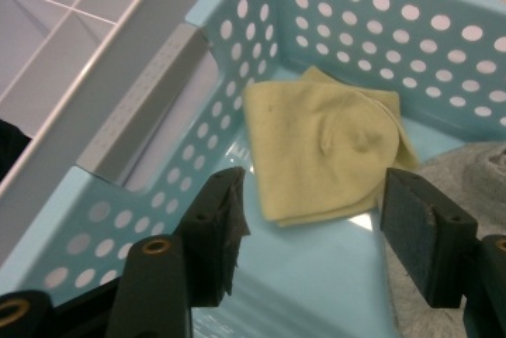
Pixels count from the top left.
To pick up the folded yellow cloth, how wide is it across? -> Around 8.6 cm across.
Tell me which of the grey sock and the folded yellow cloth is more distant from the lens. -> The folded yellow cloth is the farther one.
